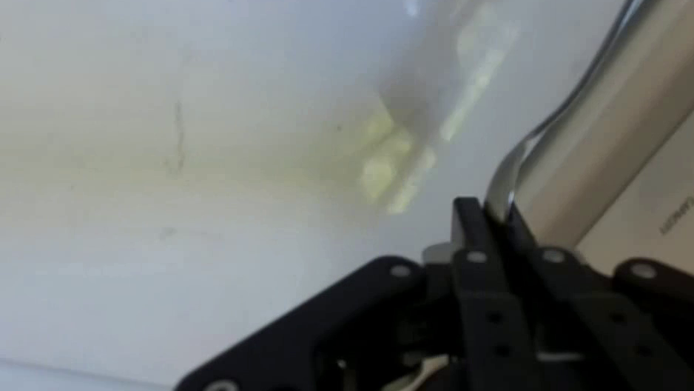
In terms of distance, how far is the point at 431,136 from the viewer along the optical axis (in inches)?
7.69

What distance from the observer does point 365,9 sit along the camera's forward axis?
164mm

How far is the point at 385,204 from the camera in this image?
0.698 ft

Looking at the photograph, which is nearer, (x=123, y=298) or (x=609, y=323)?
(x=609, y=323)

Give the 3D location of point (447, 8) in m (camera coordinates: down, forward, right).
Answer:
(-0.059, 0.167, 0.032)

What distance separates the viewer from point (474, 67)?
18.0 centimetres

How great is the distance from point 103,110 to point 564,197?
0.548 ft

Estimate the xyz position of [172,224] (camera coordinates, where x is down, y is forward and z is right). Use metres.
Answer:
(0.010, 0.208, -0.065)

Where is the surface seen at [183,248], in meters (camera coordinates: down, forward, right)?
(0.020, 0.215, -0.063)

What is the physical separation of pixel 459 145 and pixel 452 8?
0.171 feet

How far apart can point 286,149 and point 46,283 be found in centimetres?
11.0

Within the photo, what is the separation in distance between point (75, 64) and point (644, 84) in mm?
185

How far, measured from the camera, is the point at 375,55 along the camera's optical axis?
0.174m

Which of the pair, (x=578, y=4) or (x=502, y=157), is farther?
(x=502, y=157)

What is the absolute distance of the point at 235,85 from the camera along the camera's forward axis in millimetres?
175

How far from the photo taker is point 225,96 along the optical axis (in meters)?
0.178

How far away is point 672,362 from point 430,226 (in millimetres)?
141

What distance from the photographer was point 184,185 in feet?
0.647

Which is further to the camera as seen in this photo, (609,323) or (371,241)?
(371,241)

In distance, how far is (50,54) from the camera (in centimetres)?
16.4

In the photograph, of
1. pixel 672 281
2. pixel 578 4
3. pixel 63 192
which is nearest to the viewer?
pixel 672 281

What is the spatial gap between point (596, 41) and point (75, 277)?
21.2 centimetres

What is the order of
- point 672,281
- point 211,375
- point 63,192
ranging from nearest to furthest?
point 211,375 < point 672,281 < point 63,192
